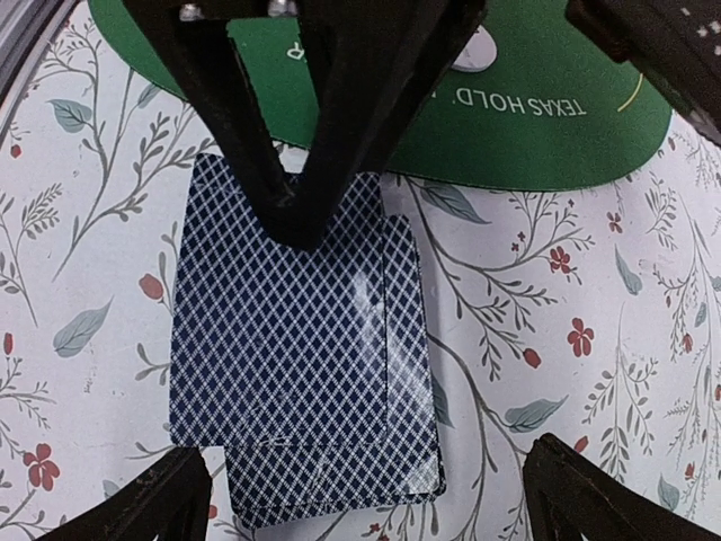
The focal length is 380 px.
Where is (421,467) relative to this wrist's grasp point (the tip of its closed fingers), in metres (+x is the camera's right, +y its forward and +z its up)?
(0.016, 0.008, -0.006)

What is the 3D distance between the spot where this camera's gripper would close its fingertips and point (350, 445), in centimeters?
0.8

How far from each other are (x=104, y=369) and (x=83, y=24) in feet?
0.60

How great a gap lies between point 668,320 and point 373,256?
174 millimetres

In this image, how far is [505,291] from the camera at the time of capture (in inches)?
5.78

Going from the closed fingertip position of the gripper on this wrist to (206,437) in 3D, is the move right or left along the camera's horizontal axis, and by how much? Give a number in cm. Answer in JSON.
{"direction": "left", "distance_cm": 4.4}

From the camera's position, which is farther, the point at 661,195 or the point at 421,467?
the point at 661,195

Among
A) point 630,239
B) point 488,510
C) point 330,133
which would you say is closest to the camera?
point 330,133

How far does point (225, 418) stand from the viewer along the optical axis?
95 mm

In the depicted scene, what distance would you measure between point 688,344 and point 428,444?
18.0 centimetres

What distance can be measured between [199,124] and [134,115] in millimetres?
32

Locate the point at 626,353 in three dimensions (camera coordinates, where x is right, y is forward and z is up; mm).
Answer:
(128, 152, -41)

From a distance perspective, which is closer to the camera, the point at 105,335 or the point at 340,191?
the point at 340,191

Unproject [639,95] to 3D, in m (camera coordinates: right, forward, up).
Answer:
(0.198, 0.206, 0.124)

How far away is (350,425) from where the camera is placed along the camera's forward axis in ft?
0.33

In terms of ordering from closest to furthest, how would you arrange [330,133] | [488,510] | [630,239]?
[330,133] → [488,510] → [630,239]

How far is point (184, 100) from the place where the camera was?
0.14m

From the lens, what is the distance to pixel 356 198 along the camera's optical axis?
12.9 centimetres

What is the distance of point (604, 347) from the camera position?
0.494 feet

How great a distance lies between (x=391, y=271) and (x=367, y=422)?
4.6 centimetres

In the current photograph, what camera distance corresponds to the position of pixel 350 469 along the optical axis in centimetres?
9.7

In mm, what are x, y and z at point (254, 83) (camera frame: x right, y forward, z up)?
(-46, 147, 78)

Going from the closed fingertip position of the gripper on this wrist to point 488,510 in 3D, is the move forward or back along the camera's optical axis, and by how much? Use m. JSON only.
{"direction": "forward", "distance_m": 0.030}

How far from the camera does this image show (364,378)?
0.350ft

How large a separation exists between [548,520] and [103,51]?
0.26 metres

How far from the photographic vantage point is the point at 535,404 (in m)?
0.14

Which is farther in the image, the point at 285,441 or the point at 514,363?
the point at 514,363
